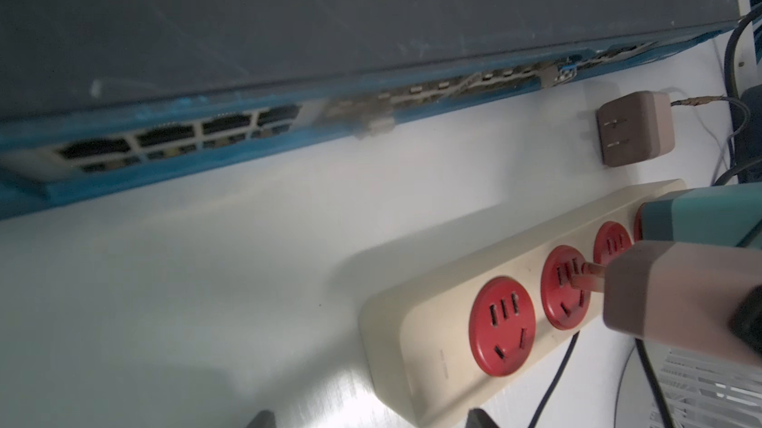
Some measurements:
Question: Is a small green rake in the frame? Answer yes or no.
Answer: no

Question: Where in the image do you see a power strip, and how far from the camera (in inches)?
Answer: (430, 350), 4.2 in

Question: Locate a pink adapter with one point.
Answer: (670, 293)

